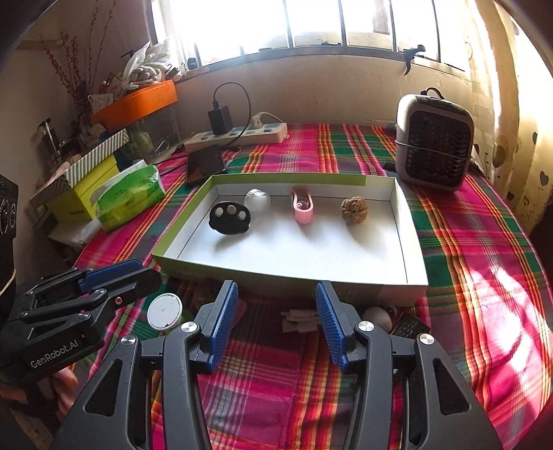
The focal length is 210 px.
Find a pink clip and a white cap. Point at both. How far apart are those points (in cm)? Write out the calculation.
Pink clip: at (302, 204), depth ~ 23.7 cm
White cap: at (164, 313), depth ~ 14.1 cm
Offset in the image plane ~ 15.0 cm
Depth offset = 23.7 - 14.1 = 9.6 cm
Total distance = sqrt(offset in the image plane**2 + depth offset**2) = sqrt(15.0**2 + 9.6**2) = 17.8 cm
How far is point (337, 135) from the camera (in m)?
0.425
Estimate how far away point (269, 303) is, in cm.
17.2
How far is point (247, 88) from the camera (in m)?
0.491
